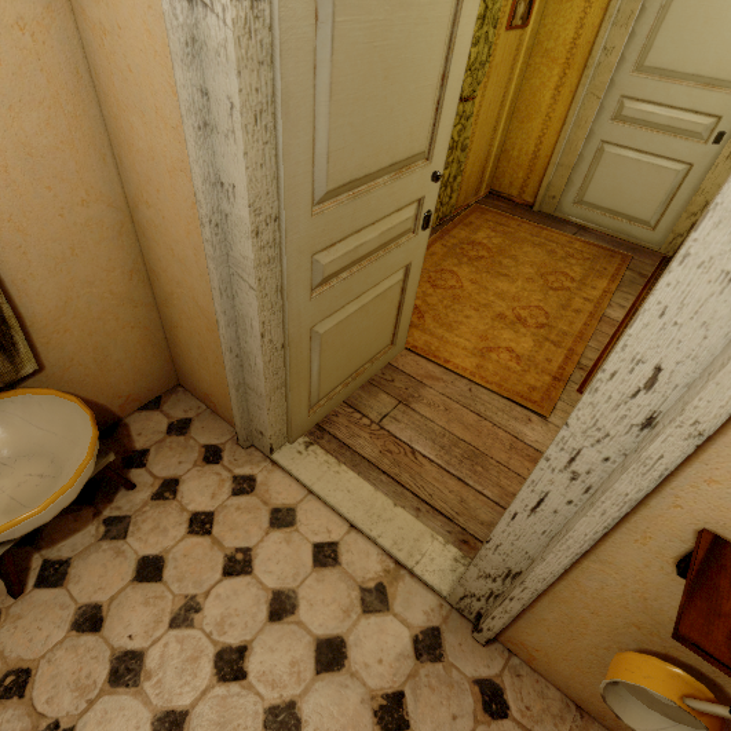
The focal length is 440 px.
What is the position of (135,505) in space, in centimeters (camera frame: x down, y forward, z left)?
(69, 207, 113)

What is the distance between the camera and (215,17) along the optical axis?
112cm

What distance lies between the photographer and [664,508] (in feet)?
3.43

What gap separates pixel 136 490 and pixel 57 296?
0.99 m

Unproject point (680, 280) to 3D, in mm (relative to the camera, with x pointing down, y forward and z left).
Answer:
(-144, 798, -538)

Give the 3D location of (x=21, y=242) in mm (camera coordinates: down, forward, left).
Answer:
(-471, 1643, 1332)

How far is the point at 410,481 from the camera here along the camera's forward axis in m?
2.35

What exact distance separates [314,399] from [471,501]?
981mm

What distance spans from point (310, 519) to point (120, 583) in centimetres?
87

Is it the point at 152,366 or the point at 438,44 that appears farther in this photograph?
the point at 152,366

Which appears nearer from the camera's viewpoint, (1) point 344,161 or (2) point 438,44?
(1) point 344,161

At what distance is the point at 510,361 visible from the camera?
10.3 feet

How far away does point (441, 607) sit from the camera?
6.22ft

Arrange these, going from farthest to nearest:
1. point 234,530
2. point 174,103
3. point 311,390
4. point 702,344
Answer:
point 311,390
point 234,530
point 174,103
point 702,344

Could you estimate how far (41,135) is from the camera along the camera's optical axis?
155 cm

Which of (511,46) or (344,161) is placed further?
(511,46)

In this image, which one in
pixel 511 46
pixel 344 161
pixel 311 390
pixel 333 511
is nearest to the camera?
pixel 344 161

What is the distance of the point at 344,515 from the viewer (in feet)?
6.98

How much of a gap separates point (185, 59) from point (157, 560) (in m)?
1.89

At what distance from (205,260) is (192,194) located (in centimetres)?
26

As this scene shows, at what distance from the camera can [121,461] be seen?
223cm

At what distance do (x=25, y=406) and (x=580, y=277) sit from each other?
164 inches

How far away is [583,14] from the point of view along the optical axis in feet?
13.4
